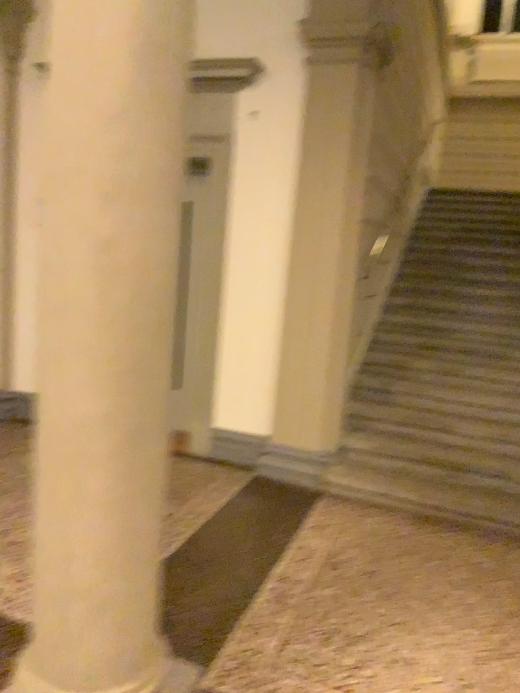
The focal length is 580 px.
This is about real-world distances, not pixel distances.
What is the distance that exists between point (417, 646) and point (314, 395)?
1801mm

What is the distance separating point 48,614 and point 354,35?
3.56 metres

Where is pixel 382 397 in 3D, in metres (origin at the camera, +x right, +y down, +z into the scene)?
(0.99, 0.48, 4.65)

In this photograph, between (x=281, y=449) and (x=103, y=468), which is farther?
(x=281, y=449)

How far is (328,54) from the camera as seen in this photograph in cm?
363

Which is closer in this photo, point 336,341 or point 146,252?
point 146,252

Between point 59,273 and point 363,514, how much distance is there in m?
2.73

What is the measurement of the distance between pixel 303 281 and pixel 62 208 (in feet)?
8.17

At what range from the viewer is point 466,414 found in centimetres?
431

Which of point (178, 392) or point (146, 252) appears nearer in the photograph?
point (146, 252)

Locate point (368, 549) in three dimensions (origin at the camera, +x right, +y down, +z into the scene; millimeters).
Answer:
(598, 1153, 3154)

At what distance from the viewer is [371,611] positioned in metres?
2.58

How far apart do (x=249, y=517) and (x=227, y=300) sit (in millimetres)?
1497

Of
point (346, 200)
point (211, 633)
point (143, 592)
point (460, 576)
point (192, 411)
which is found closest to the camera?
point (143, 592)

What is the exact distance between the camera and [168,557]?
2873 mm

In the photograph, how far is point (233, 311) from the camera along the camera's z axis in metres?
4.09

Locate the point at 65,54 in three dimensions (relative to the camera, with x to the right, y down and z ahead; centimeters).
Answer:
(-47, -70, 141)

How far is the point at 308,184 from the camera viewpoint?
148 inches

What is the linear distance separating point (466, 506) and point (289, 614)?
62.4 inches

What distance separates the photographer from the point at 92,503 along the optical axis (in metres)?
1.57

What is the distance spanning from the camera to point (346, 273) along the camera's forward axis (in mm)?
3914

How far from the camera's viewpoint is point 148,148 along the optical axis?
150 cm

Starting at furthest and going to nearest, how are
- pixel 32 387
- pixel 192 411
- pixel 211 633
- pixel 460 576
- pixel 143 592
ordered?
pixel 192 411
pixel 460 576
pixel 211 633
pixel 143 592
pixel 32 387
